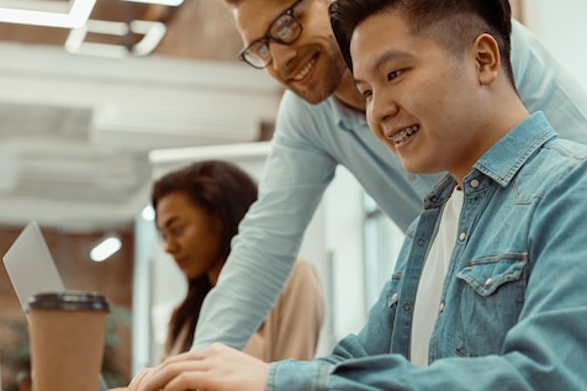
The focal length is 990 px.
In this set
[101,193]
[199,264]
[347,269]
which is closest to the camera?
[199,264]

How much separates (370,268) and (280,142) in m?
4.51

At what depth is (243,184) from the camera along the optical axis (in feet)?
10.7

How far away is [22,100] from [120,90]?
67cm

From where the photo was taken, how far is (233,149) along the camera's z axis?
562 cm

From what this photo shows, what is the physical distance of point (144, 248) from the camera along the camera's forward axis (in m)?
12.1

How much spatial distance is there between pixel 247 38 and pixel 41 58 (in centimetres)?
481

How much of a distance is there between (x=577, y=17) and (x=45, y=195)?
7.86 meters

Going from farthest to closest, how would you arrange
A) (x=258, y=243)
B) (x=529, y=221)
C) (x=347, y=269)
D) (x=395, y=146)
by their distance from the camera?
1. (x=347, y=269)
2. (x=258, y=243)
3. (x=395, y=146)
4. (x=529, y=221)

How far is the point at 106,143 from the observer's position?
7.08 m

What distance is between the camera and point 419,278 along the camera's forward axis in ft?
4.86

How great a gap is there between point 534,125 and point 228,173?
1.98 m

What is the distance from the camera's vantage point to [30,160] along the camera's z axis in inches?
344

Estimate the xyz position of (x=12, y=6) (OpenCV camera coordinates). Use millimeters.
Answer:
(-883, -594, 3086)

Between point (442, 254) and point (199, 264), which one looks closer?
point (442, 254)

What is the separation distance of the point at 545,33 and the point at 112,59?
11.4 ft

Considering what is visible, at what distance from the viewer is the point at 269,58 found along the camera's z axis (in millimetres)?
2179

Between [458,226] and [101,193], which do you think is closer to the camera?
[458,226]

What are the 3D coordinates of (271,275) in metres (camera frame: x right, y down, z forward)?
(-0.05, 0.18, 2.28)

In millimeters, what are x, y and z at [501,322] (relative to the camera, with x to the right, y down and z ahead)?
(249, 152, 1201)

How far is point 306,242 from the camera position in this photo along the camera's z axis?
16.9 ft

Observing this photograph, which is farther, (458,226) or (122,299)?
(122,299)

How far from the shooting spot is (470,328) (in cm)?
124
